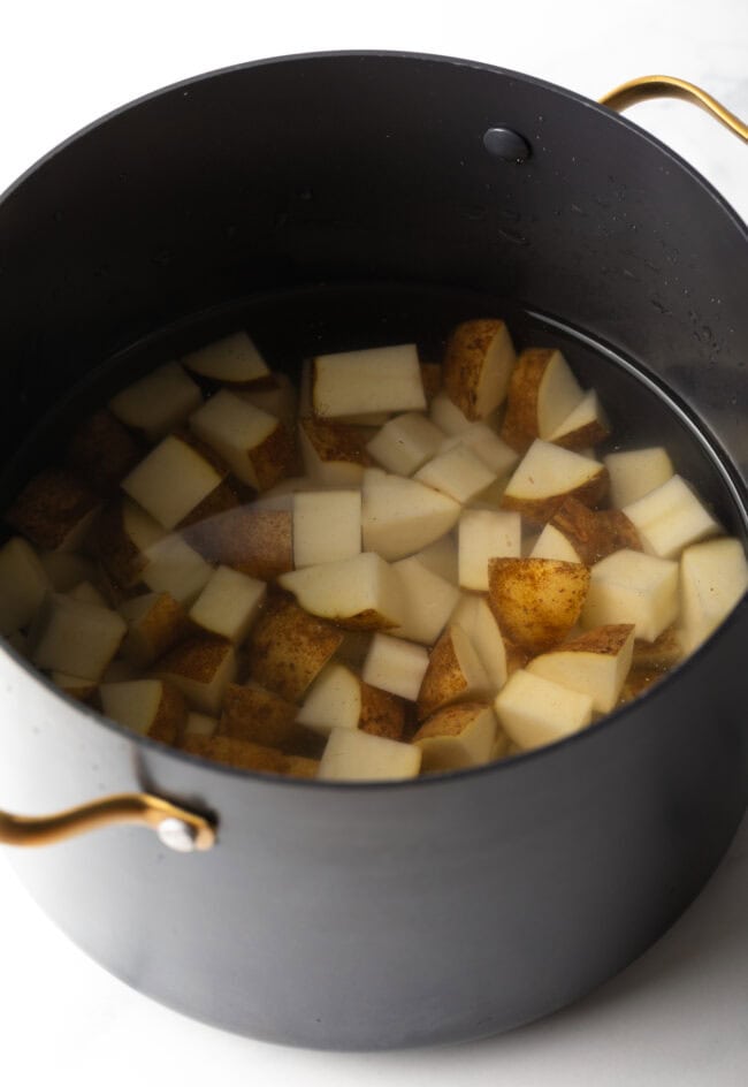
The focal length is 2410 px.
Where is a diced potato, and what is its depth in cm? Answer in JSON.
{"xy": [350, 592], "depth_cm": 80.2}
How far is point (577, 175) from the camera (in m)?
0.81
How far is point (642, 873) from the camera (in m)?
0.69
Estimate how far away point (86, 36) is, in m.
0.97
